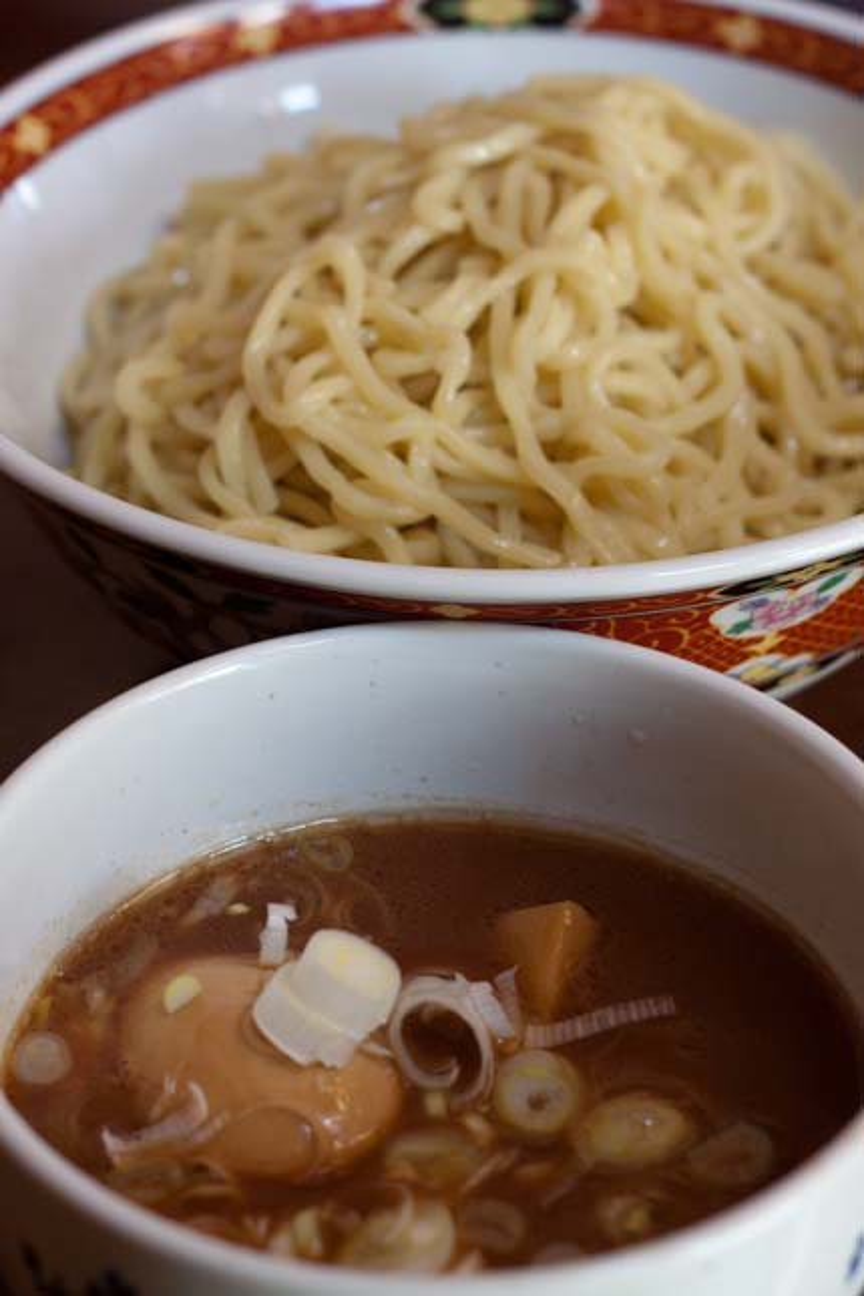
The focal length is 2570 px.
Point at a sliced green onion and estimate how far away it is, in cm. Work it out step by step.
Location: (633, 1132)
Edges: (575, 1140), (692, 1124)
Size in the image = √((692 - 575)² + (1140 - 1124)²) = 118 px
Actual size ≈ 1.7 cm
Depth = focal length · actual size / size in the image = 2570 · 1.7 / 118 = 37.0 cm
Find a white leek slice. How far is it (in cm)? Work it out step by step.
Location: (328, 999)
Edges: (272, 1043), (388, 955)
Size in the image = √((388 - 272)² + (1043 - 955)²) = 146 px
Actual size ≈ 2.2 cm
Depth = focal length · actual size / size in the image = 2570 · 2.2 / 146 = 38.7 cm
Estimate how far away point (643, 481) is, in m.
0.50
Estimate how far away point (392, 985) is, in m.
0.39
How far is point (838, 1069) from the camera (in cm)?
38.0
